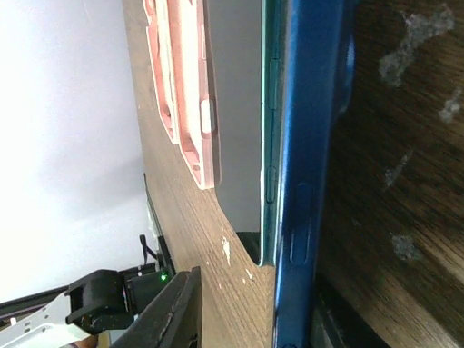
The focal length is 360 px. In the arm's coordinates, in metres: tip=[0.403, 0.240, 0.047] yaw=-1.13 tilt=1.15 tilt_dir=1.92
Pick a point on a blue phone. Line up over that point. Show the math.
Blue phone: at (313, 130)
Spot straight below the gripper: (358, 263)
Offset right in the picture ≈ 0.016 m (measured in the arm's xy plane; from this camera angle, the point appears left of the landing spot)
Offset up in the picture ≈ 0.049 m
Picture right, in the arm's axes = (cos(yaw), sin(yaw)) = (cos(-1.13), sin(-1.13)) = (0.427, -0.904)
Picture up, in the arm's axes = (-sin(yaw), cos(yaw)) = (0.904, 0.427)
Move = offset right × picture right + offset up × picture up = 0.016 × (0.427, -0.904) + 0.049 × (0.904, 0.427) = (0.051, 0.006) m
New position = tip + move = (0.403, 0.240) + (0.051, 0.006) = (0.454, 0.246) m
Length of the move = √(0.051² + 0.006²) = 0.051 m
Lined up before moving (within 0.02 m)? 0.051 ≥ 0.02, so no
